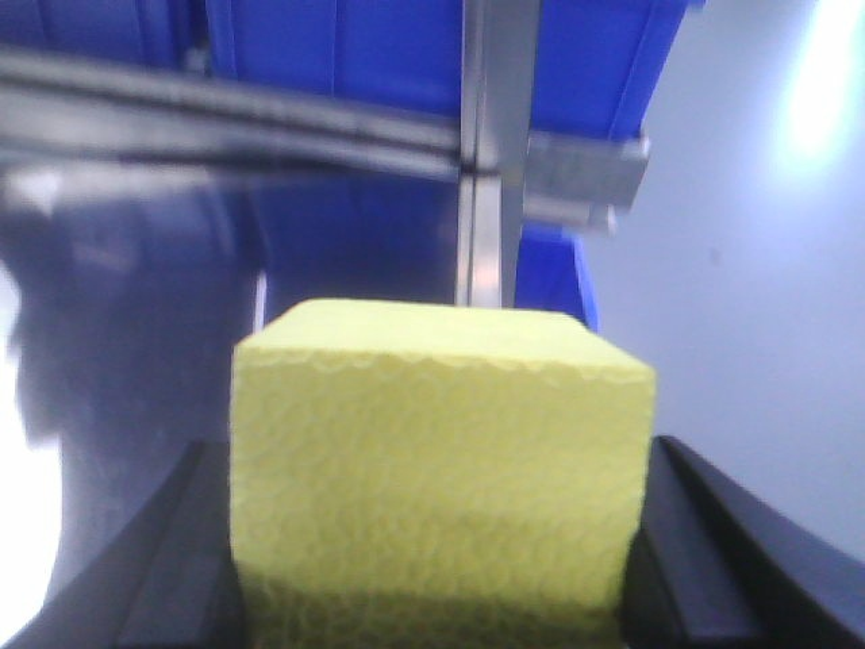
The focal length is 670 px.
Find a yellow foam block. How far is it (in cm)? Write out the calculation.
Pixel: (433, 461)
Edge pixels: (231, 473), (645, 473)
Size in pixels = 645 - 231 = 414 px
Real size: about 5.2 cm
Depth = focal length * real size / size in pixels = 670 * 5.2 / 414 = 8.4 cm
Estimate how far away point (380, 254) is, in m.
0.53
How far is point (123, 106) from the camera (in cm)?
64.3
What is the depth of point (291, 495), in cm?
8.2
